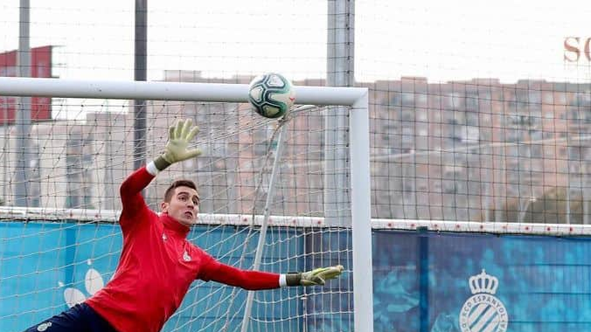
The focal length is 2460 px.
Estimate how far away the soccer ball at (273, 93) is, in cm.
1468.0
